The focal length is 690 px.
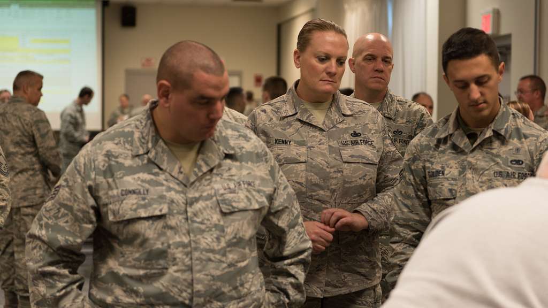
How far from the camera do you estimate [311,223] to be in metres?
2.52

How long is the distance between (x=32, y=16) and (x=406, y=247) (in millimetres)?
11425

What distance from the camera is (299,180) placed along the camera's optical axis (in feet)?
8.61

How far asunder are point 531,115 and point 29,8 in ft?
35.2

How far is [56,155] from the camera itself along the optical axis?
204 inches

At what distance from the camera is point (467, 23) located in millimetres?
7945

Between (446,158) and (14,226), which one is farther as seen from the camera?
(14,226)

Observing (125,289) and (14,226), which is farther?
(14,226)

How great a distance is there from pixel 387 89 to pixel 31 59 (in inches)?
402

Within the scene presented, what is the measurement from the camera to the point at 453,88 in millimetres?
2119

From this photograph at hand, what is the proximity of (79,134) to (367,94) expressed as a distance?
7267mm

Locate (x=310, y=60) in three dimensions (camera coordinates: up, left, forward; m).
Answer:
(0.37, -0.14, 2.70)

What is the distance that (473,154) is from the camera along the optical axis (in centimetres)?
217

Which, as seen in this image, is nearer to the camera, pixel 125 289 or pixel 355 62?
pixel 125 289

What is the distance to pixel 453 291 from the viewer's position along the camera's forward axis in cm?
87

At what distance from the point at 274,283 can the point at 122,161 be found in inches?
22.3

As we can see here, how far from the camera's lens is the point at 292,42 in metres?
12.8

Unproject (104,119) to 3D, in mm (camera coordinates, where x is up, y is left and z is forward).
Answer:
(668, 3287, 13281)

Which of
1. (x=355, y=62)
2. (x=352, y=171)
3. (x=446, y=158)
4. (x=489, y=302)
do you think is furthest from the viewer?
(x=355, y=62)

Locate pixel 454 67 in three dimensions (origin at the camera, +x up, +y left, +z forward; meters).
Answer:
(0.26, -0.55, 2.08)

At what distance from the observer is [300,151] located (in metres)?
2.64

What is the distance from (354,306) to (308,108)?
787 mm

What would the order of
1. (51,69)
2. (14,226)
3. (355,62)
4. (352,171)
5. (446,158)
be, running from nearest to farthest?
(446,158) < (352,171) < (355,62) < (14,226) < (51,69)
